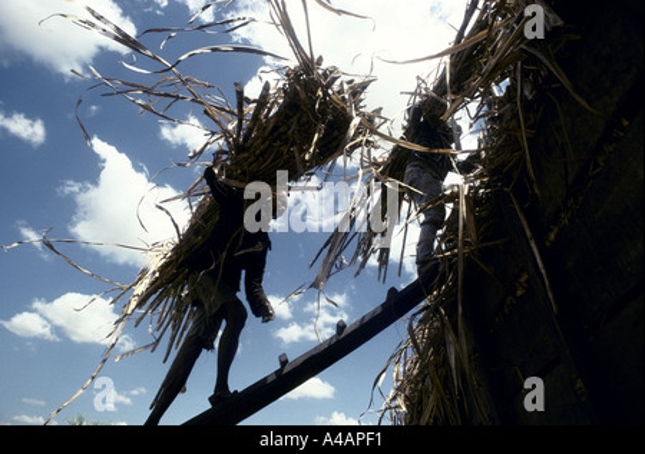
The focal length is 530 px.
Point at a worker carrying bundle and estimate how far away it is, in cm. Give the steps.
Location: (218, 295)
Endpoints: (155, 424), (241, 192)
Size in the image = √((241 − 155)² + (424 − 192)²) = 247 px
Physical size ≈ 157.0 cm
Depth = focal length × physical size ÷ size in the image = 530 × 157.0 ÷ 247 = 336.9 cm
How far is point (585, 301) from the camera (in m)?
1.881
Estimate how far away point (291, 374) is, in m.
2.721
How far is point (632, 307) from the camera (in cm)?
169.5
